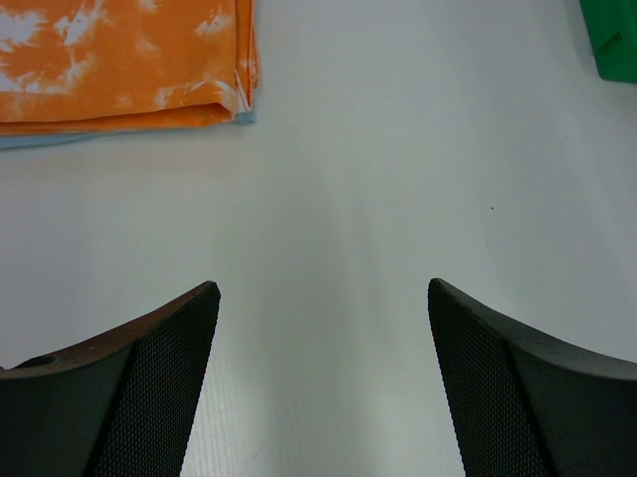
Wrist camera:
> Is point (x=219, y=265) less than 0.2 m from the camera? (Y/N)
N
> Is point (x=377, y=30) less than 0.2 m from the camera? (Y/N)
N
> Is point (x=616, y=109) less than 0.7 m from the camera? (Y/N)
Y
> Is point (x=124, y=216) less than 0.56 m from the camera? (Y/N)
Y
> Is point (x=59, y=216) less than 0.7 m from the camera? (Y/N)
Y
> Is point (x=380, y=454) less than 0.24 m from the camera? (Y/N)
N
